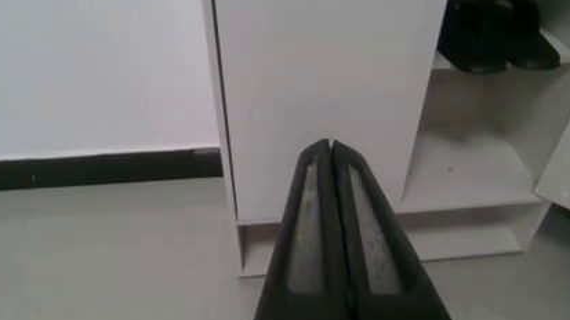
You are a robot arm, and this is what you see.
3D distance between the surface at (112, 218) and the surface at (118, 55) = 13.0 inches.
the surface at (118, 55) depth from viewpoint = 32.9 inches.
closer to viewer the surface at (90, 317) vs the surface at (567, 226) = The surface at (90, 317).
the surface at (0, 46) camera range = 31.7 inches.
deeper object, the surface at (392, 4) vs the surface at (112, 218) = The surface at (112, 218).
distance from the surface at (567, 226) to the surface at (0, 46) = 45.7 inches.
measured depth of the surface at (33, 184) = 38.6 inches.
